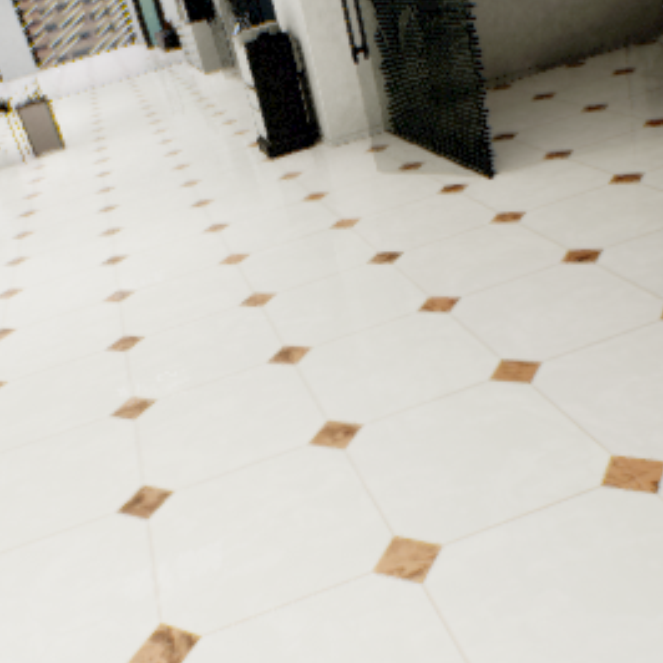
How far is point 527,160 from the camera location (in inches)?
213

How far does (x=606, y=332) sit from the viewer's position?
10.7 ft

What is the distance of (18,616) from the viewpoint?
250cm

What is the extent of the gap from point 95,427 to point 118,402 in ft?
0.65

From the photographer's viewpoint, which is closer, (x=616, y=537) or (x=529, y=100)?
(x=616, y=537)

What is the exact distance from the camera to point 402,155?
20.4 feet

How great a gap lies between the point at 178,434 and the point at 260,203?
3040 millimetres

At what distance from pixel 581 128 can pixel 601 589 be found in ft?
14.3

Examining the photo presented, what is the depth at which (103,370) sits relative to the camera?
3.99 meters

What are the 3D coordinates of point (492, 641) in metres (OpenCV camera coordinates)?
(0.41, 0.79, 2.04)

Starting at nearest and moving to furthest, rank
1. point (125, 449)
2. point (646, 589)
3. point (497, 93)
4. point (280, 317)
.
1. point (646, 589)
2. point (125, 449)
3. point (280, 317)
4. point (497, 93)

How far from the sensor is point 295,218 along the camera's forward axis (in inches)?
215

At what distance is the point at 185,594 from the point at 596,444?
140 cm

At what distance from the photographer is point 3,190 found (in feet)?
28.5

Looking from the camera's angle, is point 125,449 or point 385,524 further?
point 125,449

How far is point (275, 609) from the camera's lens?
90.3 inches

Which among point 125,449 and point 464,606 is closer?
point 464,606

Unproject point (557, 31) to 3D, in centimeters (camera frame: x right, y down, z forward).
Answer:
(209, -279, 760)

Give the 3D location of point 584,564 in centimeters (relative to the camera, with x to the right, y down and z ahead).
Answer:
(69, 64, 220)

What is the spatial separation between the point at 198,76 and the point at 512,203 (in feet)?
32.6

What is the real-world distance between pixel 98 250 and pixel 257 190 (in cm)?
133

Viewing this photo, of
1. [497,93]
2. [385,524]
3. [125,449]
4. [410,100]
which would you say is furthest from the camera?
[497,93]

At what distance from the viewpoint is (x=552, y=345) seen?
10.7 feet
